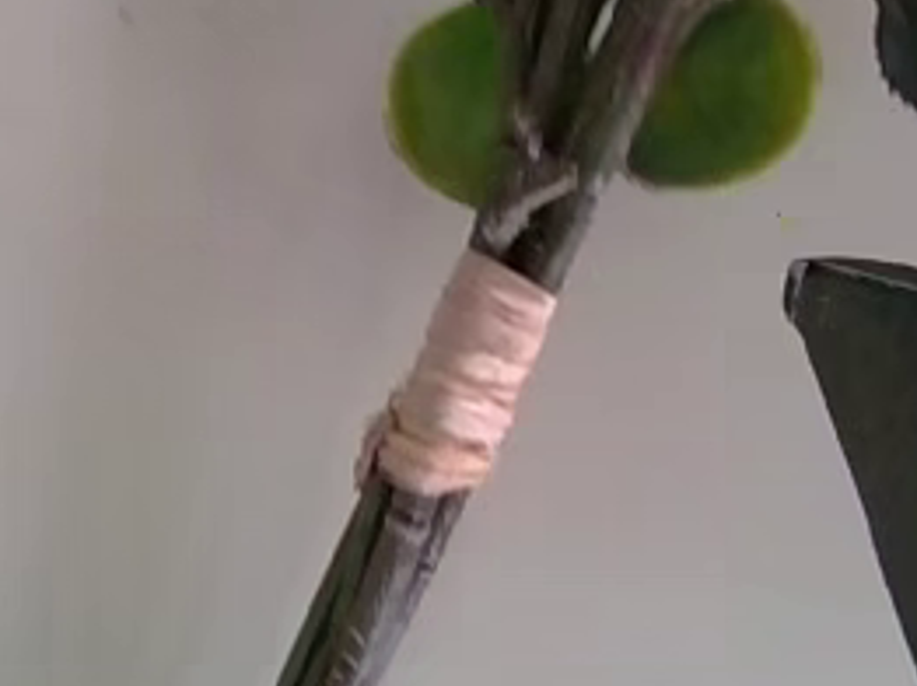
Where along the depth axis is the tan binding, counting from the camera? Measure in centimeters. Roughly is fine. 15 cm
Looking at the picture, what's the actual width of the tan binding? Measure in centimeters. Roughly is fine. 1 cm
